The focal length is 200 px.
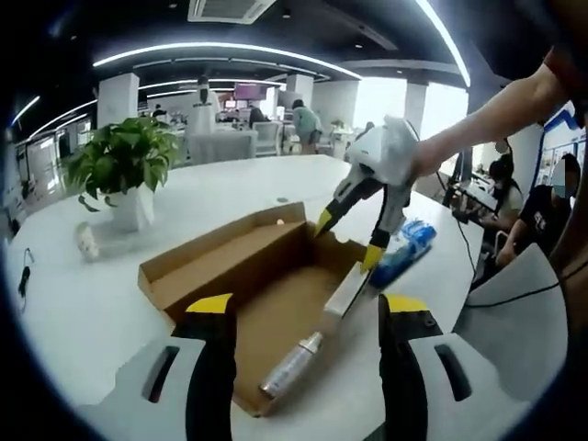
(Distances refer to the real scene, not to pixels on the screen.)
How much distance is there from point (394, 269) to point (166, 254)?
0.443 m

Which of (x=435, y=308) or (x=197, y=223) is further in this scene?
(x=197, y=223)

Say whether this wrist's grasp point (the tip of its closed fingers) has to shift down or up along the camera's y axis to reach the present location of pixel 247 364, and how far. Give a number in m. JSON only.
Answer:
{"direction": "down", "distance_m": 0.148}

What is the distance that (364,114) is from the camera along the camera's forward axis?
5008 millimetres

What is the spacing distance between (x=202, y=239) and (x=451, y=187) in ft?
3.945

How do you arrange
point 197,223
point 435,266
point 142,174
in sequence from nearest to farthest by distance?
1. point 142,174
2. point 435,266
3. point 197,223

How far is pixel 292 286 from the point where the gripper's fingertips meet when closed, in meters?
0.221

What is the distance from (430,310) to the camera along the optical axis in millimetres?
284

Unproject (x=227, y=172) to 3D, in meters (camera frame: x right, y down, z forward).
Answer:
(-0.357, -0.194, 0.868)

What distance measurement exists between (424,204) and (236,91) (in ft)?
10.630

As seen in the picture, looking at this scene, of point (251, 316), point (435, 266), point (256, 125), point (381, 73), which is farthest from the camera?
point (381, 73)

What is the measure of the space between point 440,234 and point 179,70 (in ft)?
21.730

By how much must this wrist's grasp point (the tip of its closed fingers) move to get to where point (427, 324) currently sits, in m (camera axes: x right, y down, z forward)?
(0.059, 0.000, -0.061)

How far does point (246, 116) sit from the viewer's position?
2.964 meters

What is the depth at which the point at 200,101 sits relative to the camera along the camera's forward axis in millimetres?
1956

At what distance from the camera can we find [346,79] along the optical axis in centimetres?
505.7

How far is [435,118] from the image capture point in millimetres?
3543

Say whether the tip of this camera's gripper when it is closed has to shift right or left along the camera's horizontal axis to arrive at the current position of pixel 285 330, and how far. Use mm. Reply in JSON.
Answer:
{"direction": "left", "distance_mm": 23}

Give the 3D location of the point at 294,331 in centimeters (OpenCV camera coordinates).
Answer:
(-1.2, 17.4, 24.9)

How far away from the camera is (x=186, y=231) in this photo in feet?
1.417

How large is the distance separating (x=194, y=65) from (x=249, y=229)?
6.004 metres

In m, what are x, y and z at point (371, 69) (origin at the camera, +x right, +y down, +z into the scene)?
(2.008, -4.157, 4.247)

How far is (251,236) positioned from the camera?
400mm

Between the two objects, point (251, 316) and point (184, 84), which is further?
point (184, 84)

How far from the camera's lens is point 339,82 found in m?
5.294

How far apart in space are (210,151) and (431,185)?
2.446 m

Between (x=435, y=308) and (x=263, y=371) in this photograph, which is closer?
(x=263, y=371)
